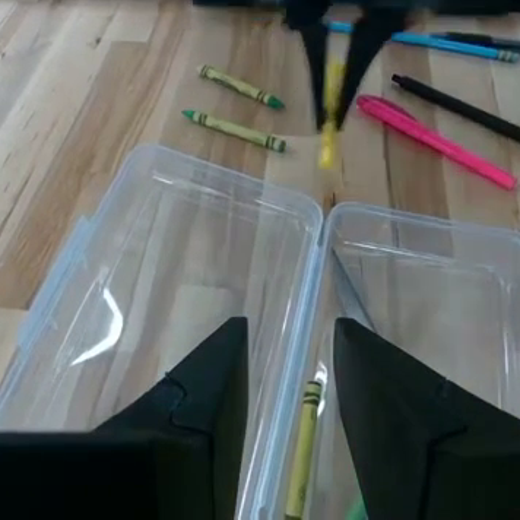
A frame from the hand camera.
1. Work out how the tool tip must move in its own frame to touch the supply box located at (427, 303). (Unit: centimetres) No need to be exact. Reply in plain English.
Using the gripper's own axes, the move from the fingertips to the supply box located at (427, 303) is 10 cm right, 8 cm down and 19 cm forward.
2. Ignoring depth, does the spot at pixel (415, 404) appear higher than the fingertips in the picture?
No.
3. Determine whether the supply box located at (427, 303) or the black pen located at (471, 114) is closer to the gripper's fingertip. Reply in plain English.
Looks like the supply box.
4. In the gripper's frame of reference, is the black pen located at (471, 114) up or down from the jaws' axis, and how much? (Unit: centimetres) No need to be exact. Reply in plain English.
The gripper's vertical error to the black pen located at (471, 114), expressed in its own frame, is 4 cm up.
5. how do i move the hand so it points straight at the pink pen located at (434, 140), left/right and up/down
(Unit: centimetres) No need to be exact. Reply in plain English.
14 cm right and 2 cm up to line up with the pink pen located at (434, 140).
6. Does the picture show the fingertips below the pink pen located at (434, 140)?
Yes.
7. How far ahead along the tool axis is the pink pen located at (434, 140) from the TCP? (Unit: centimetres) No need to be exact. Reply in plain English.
Roughly 30 cm.
